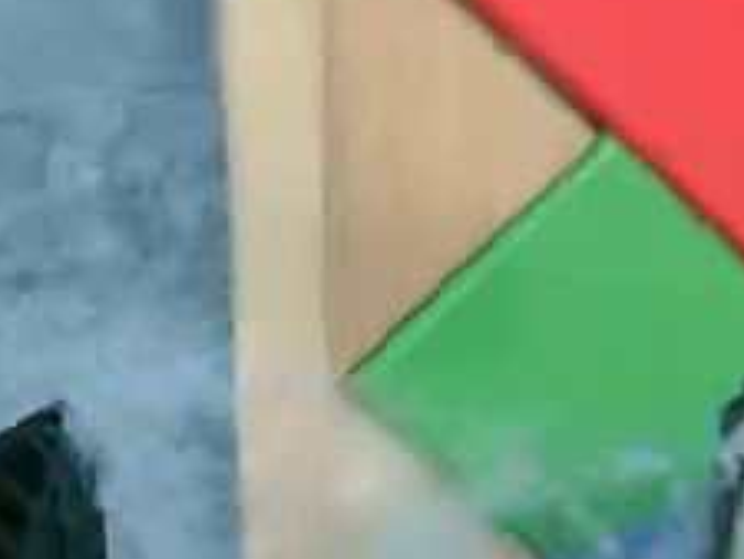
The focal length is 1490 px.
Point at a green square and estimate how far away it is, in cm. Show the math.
Position in the image: (567, 372)
Edge pixels: (480, 503), (733, 250)
Size in the image = sqrt((733 - 480)^2 + (503 - 250)^2) = 358 px
True size: about 3.4 cm
Distance from the camera = focal length * true size / size in the image = 1490 * 3.4 / 358 = 14.2 cm
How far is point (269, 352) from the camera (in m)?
0.145
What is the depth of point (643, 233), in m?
0.138
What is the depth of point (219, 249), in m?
0.151
